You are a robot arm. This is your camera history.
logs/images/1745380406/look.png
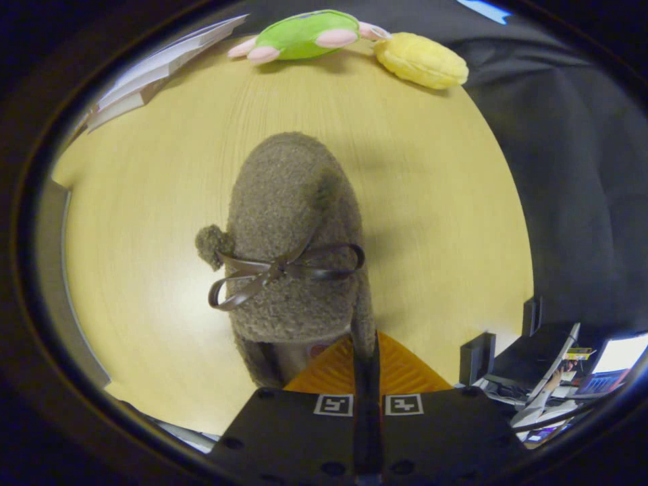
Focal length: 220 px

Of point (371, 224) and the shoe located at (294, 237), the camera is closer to the shoe located at (294, 237).
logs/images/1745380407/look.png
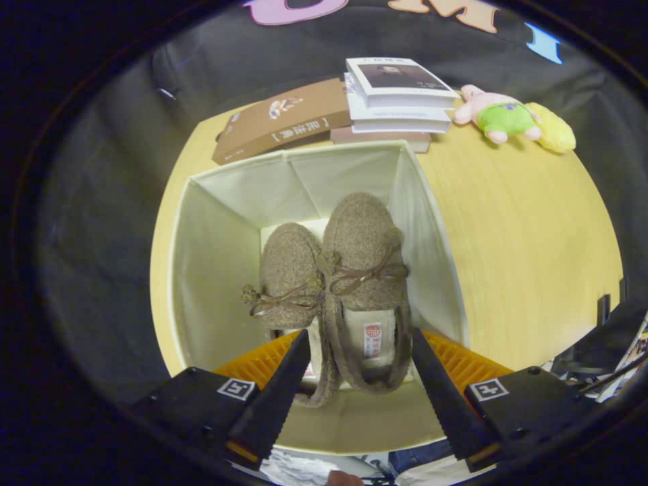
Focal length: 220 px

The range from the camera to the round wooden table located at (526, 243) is 9.9 in.
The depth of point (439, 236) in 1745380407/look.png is 4.8 in.
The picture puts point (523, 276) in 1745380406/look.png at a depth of 9.5 in.
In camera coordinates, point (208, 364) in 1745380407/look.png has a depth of 5.9 in.
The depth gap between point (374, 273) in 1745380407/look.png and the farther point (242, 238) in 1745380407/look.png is 3.3 in.
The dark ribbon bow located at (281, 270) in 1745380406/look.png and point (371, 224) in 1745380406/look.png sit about 4.6 in from each other.
